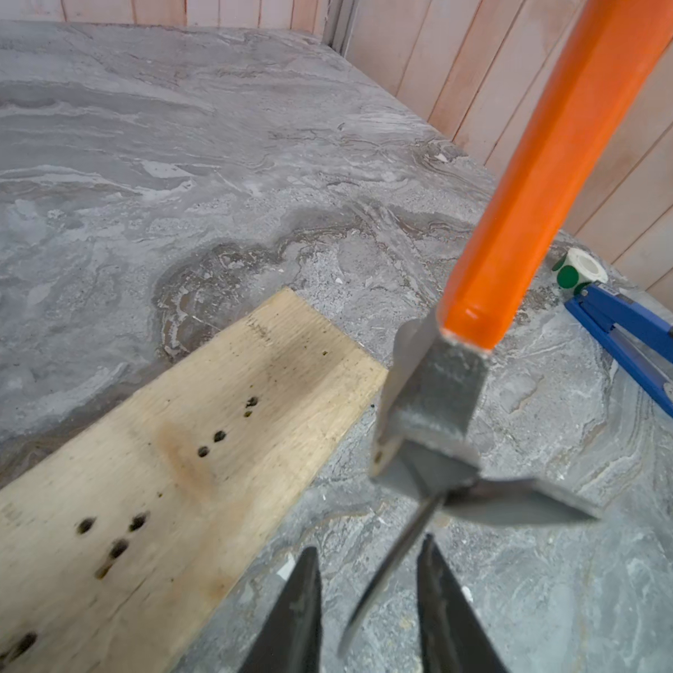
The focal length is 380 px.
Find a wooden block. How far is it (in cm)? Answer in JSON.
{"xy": [14, 566], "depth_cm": 11.6}
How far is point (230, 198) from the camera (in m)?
0.305
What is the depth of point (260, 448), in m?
0.163
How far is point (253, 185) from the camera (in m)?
0.326
